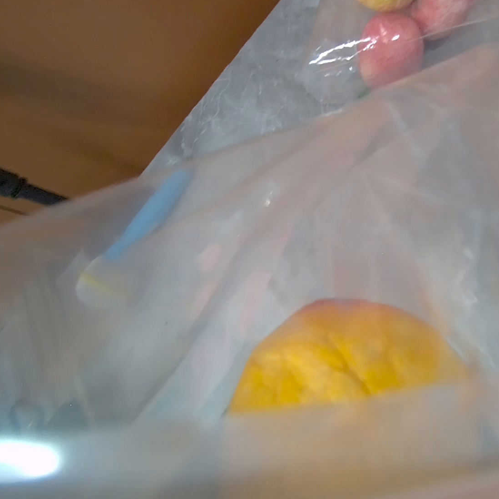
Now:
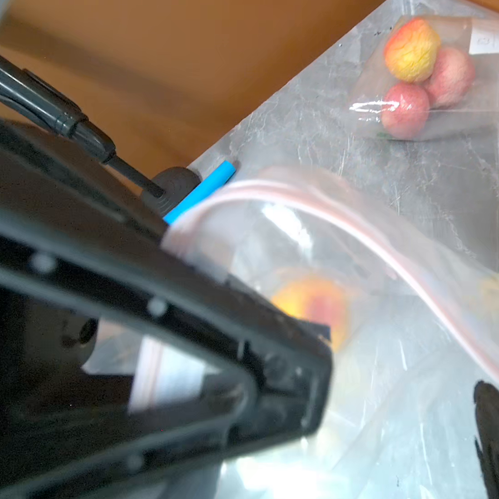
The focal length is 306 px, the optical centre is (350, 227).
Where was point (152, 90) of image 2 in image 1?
[68, 92]
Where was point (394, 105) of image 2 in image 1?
[372, 41]
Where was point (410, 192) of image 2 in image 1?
[410, 164]
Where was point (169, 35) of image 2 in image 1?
[68, 13]
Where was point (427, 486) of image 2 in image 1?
out of view
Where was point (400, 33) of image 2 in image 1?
out of view
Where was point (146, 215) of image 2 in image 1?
moved
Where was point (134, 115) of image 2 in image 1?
[55, 128]
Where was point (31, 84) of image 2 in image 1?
out of view
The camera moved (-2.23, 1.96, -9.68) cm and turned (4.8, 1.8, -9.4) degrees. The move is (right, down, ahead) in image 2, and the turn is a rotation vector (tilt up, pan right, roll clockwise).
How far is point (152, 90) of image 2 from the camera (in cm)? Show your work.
In image 1: (68, 92)
Lens distortion: small, but non-square pixels can throw off triangulation
Depth by eye ≈ 47.2 cm
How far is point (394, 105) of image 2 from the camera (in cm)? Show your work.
In image 1: (372, 41)
Lens distortion: small, but non-square pixels can throw off triangulation
Depth by eye ≈ 38.8 cm
